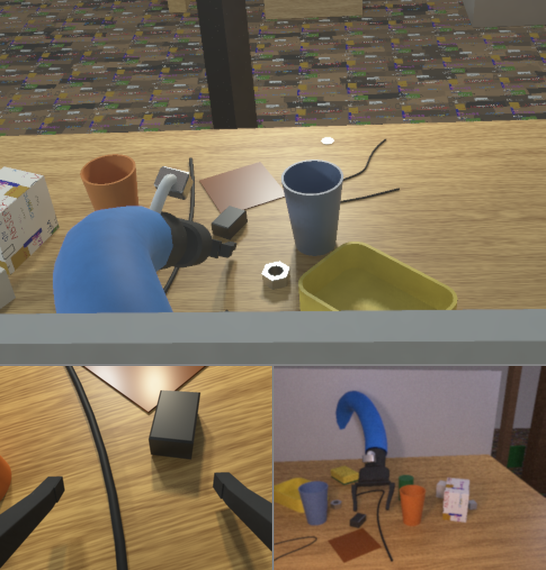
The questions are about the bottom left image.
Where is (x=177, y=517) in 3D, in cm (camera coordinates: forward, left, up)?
(15.0, -2.7, -3.2)

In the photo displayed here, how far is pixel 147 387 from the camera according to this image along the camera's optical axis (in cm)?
20.7

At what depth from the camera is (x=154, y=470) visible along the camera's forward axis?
0.17 m

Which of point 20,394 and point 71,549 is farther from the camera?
point 20,394

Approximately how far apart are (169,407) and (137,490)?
6.3cm

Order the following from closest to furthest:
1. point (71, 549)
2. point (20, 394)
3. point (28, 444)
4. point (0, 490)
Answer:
point (71, 549)
point (0, 490)
point (28, 444)
point (20, 394)

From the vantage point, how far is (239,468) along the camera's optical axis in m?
0.16

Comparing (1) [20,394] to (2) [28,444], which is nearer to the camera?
(2) [28,444]

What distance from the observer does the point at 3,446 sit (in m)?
0.20

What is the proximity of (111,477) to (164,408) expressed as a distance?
0.06 meters

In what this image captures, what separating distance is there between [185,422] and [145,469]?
43mm

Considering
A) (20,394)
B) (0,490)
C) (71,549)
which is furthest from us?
(20,394)

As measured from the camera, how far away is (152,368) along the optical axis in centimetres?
21.8

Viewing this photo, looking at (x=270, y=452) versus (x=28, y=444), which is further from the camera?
(x=28, y=444)

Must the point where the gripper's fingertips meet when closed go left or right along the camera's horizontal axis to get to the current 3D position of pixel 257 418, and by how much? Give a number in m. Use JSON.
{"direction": "right", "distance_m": 0.091}

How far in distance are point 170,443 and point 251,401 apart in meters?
0.09

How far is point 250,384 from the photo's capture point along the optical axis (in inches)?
7.67

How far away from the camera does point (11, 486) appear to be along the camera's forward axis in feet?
0.59

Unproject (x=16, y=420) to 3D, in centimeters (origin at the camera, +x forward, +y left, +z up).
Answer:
(21.3, 11.0, 4.3)

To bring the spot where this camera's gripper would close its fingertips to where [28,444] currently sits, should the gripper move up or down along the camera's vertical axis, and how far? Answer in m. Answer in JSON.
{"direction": "up", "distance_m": 0.029}

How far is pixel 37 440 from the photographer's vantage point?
0.20 meters

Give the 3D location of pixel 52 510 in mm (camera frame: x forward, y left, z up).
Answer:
(165, 59, -30)

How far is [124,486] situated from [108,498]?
0.01m

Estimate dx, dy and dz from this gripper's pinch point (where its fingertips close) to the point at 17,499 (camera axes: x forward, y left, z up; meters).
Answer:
(0.027, 0.090, -0.015)

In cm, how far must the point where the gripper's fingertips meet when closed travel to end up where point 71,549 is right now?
6.1

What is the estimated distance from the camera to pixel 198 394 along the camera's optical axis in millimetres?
168
